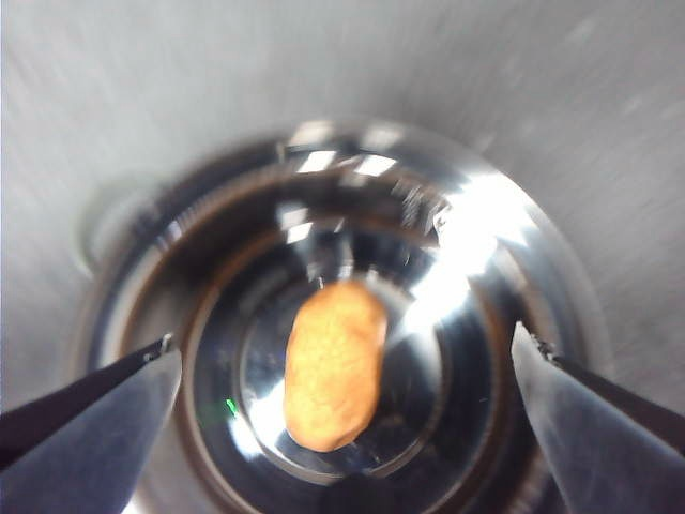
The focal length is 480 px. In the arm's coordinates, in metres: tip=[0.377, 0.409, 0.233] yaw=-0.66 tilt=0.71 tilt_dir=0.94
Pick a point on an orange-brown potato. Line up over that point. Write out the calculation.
Orange-brown potato: at (333, 364)
Going straight down, the gripper lands at: (352, 382)
Error right in the picture ≈ -0.010 m
Error up in the picture ≈ 0.008 m
Picture right, in the arm's axes = (cos(yaw), sin(yaw)) = (cos(-0.66), sin(-0.66)) = (0.790, -0.613)
Picture up, in the arm's axes = (-sin(yaw), cos(yaw)) = (0.613, 0.790)
Move = error right × picture right + error up × picture up = -0.010 × (0.790, -0.613) + 0.008 × (0.613, 0.790) = (-0.003, 0.012) m
New position = tip + move = (0.377, 0.409) + (-0.003, 0.012) = (0.374, 0.421) m
Length of the move = √((-0.003)² + 0.012²) = 0.012 m
Lined up to begin with (within 0.02 m)? 0.012 < 0.02, so yes
